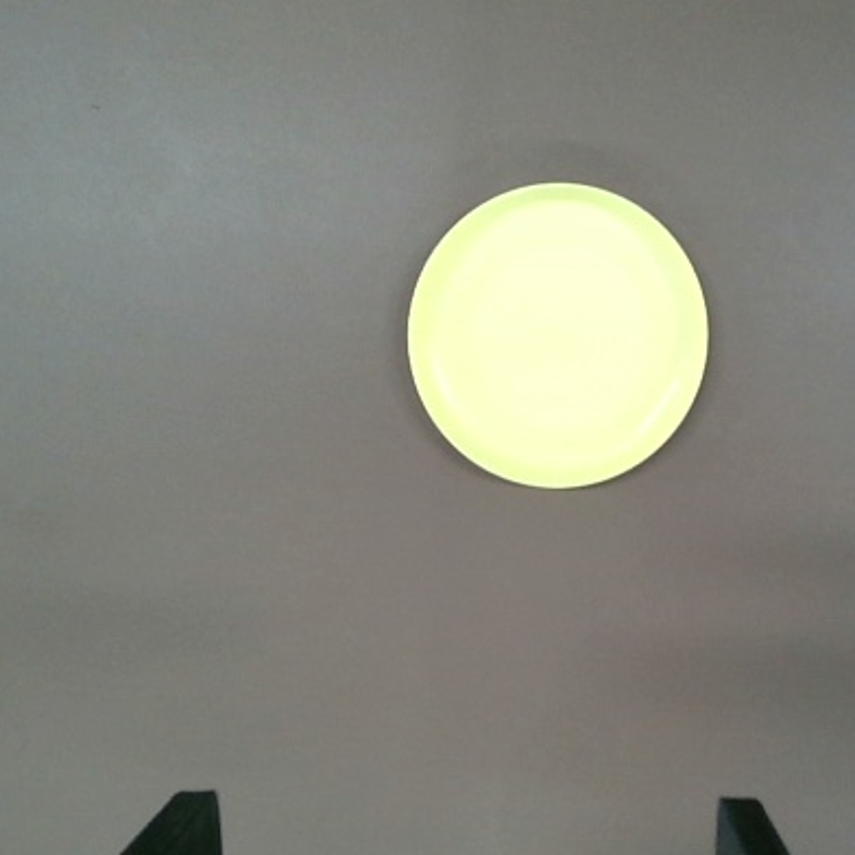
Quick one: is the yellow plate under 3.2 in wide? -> no
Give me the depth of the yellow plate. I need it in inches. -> about 21 in
